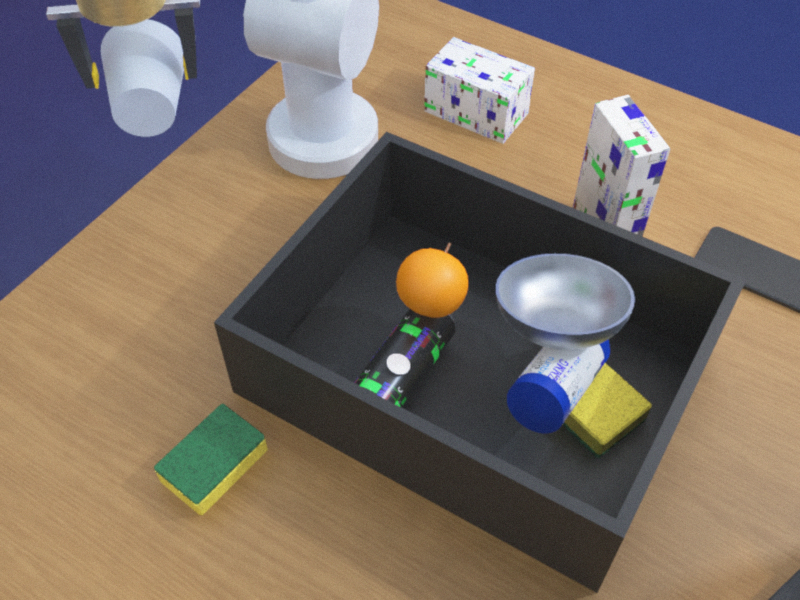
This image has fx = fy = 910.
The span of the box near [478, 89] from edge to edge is 3.8 inches.
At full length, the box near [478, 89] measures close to 5.5 inches.
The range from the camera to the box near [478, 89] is 43.4 inches.
